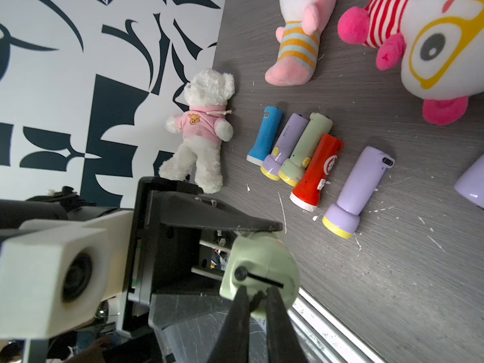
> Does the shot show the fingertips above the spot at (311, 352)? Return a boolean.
true
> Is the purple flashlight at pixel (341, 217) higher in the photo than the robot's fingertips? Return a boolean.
true
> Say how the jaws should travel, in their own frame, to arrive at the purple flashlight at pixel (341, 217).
10.8 centimeters to the right / 9.3 centimeters down / 17.7 centimeters forward
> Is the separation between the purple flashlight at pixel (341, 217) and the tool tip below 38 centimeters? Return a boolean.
true
